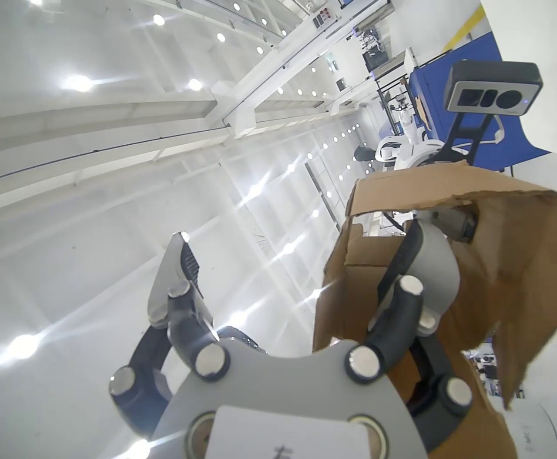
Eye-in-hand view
Q1. For this image, is point x=116, y=12 less than 1.2 m away from the camera? Answer yes or no.
A1. No.

Q2. How far is point x=116, y=12 from point x=291, y=391? Round it. Tell me briefly.
A2. About 4.8 m.

Q3. Estimate the camera's range to point x=95, y=259. Round it. Tell me briefly.
A3. Estimated at 2.5 m.

